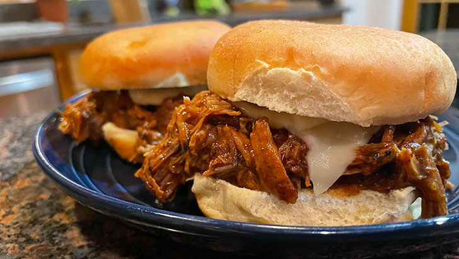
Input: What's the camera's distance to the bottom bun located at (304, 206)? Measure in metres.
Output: About 0.245 m from the camera.
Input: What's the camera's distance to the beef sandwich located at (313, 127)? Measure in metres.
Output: About 0.244 m from the camera.
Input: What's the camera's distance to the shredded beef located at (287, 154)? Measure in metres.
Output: About 0.242 m from the camera.
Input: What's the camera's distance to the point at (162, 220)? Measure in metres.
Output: About 0.210 m from the camera.
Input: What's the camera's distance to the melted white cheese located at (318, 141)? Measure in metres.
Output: About 0.243 m from the camera.
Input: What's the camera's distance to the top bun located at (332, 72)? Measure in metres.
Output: About 0.230 m from the camera.
